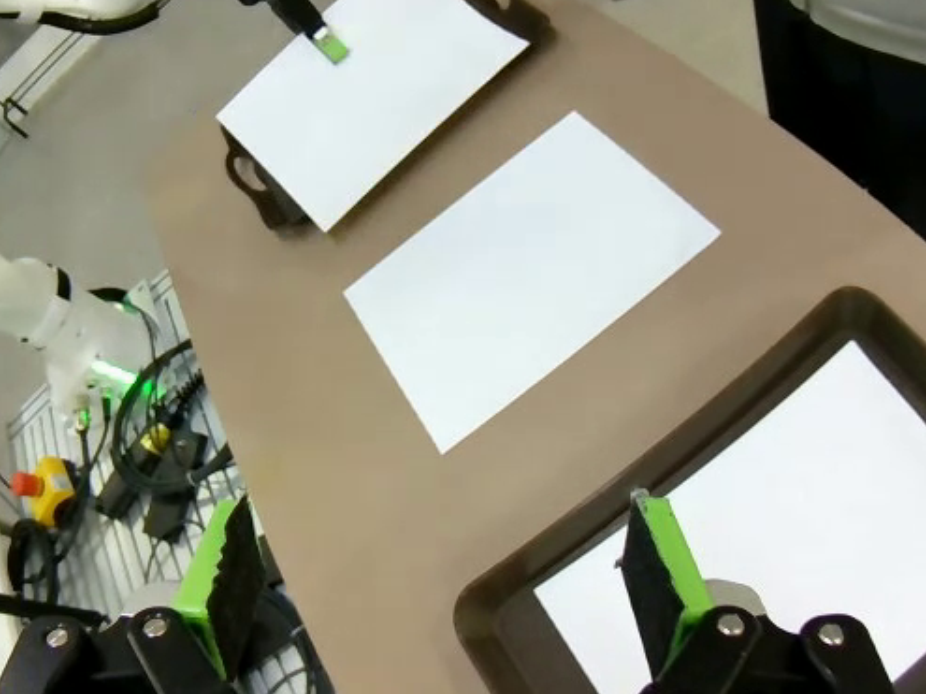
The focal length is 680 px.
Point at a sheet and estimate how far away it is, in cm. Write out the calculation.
Position in the image: (520, 274)
Endpoints: (394, 373), (650, 172)
Span in pixels = sqrt((650 - 394)^2 + (373 - 172)^2) = 325 px
Real span ≈ 29.4 cm
Distance = focal length * real span / span in pixels = 680 * 29.4 / 325 = 61.5 cm
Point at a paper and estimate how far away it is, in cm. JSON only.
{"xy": [326, 126], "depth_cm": 71.9}
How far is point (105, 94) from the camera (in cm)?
324.9
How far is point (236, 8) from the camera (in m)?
3.00
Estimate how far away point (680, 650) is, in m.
0.09
